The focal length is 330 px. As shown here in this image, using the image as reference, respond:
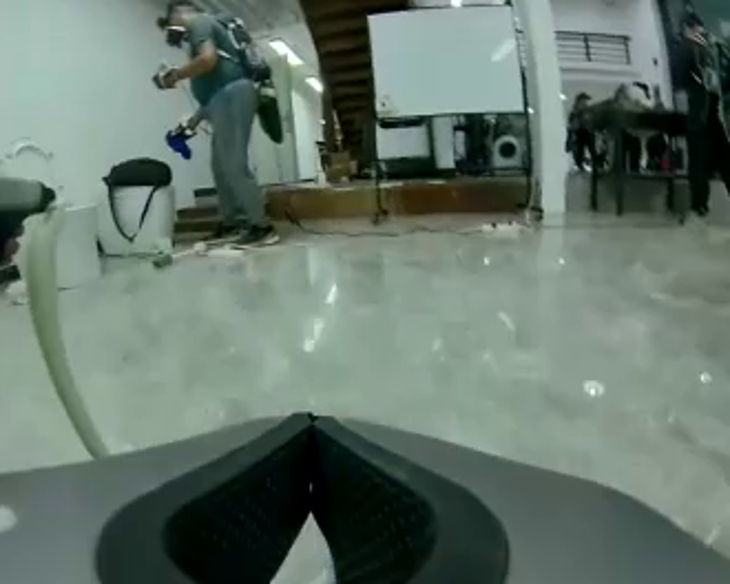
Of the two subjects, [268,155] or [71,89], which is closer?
[71,89]

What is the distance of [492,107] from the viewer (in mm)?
2355

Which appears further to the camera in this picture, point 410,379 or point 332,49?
point 332,49

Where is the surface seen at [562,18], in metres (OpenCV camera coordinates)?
(5.536, -6.955, 6.639)

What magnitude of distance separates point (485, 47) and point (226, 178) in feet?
7.258

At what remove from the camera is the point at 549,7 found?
2.217 meters

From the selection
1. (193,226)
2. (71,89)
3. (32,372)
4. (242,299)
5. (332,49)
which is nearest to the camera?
(32,372)

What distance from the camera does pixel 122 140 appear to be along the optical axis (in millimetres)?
2210

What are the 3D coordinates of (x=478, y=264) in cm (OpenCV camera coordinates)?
(49.2, -11.3, 142.3)

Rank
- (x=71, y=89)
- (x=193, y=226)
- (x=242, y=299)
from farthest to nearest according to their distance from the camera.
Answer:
(x=193, y=226) → (x=71, y=89) → (x=242, y=299)

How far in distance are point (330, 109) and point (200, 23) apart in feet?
11.278

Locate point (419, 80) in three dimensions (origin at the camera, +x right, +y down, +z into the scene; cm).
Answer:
(46.6, -163.8, 232.6)

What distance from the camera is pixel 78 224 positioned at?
4.014 ft

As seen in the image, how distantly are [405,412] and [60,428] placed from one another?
666 mm

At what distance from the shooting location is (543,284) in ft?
3.756

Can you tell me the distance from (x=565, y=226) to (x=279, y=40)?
173.70 inches

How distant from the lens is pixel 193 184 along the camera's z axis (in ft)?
10.809

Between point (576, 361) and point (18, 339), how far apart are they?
63.05 inches

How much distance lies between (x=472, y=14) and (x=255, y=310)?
2.746m

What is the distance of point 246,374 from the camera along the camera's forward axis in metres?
0.706

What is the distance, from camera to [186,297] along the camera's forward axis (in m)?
1.156

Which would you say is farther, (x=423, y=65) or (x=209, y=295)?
(x=423, y=65)

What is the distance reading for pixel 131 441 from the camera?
19.19 inches
